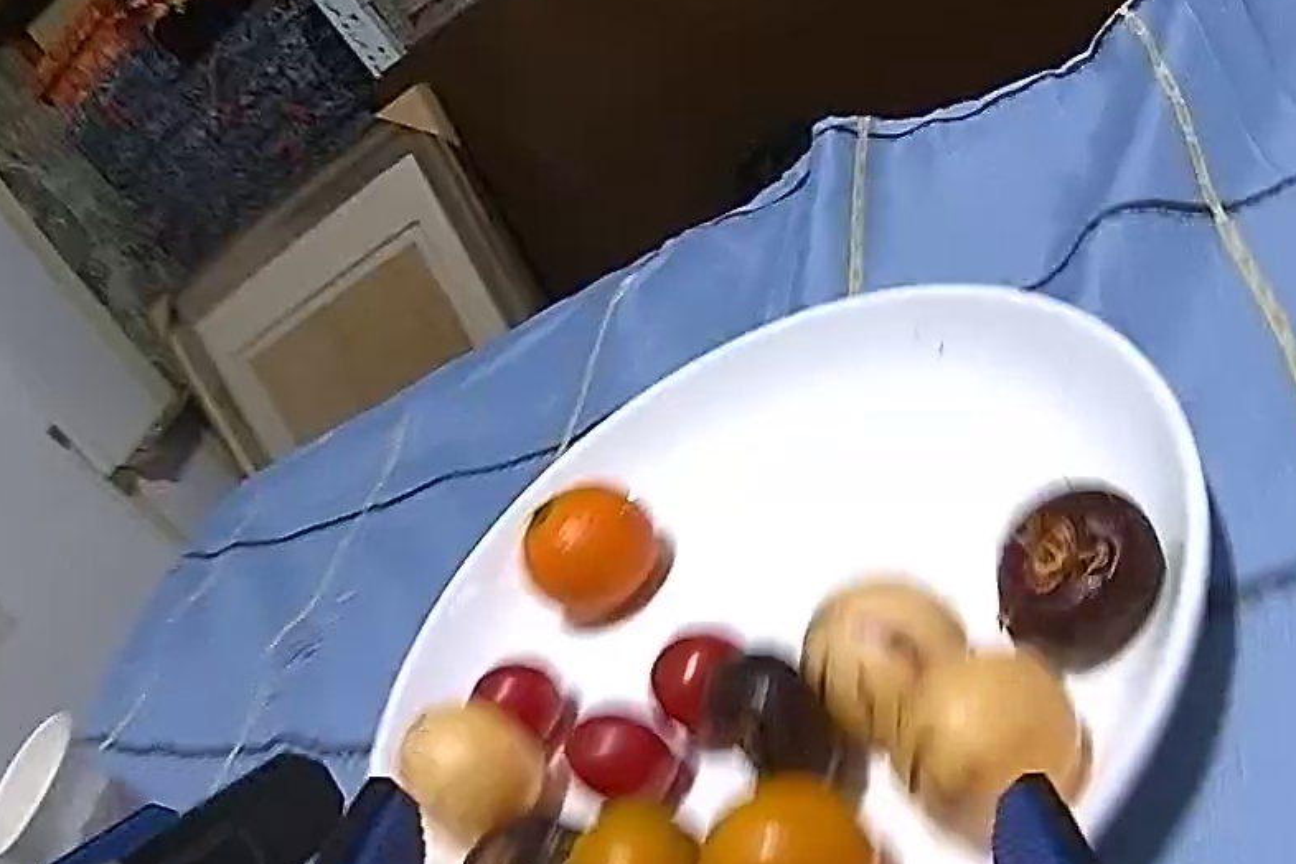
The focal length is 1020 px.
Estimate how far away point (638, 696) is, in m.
0.31
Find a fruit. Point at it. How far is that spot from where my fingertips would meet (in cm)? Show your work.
Where the fingertips would meet: at (721, 811), depth ≈ 12.9 cm
Fruit: at (591, 543), depth ≈ 32.3 cm
Ahead = object depth − fingertip depth = 32.3 − 12.9 = 19.4 cm
Right of the fingertips ≈ -4.0 cm
Down from the fingertips ≈ -3.3 cm
Distance = √(ahead² + right² + down²) = √(19.4² + (-4.0)² + (-3.3)²) = 20.1 cm
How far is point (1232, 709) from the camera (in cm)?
20.3
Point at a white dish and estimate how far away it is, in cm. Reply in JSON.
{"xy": [874, 431], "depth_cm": 32.5}
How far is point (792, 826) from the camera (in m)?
0.20
